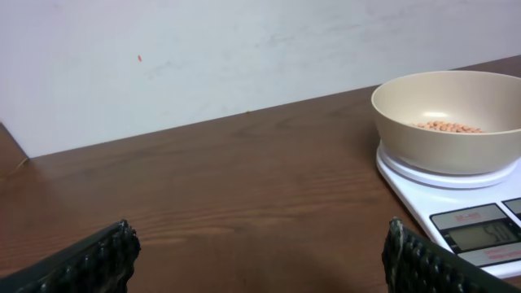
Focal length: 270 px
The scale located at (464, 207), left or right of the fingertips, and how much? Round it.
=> I'd say 20 centimetres right.
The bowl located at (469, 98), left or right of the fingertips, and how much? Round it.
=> I'd say 27 centimetres right.
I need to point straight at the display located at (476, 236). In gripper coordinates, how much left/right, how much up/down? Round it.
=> It's 19 centimetres right and 10 centimetres down in the gripper's frame.
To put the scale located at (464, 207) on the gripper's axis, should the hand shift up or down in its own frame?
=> For pointing at the scale located at (464, 207), the required vertical shift in the gripper's own frame is down.
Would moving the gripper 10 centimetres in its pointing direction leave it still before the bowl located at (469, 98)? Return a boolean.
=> True
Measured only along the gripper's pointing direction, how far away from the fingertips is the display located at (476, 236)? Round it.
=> It's 11 centimetres.
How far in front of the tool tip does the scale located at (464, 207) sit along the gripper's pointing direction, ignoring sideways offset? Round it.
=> 14 centimetres forward.
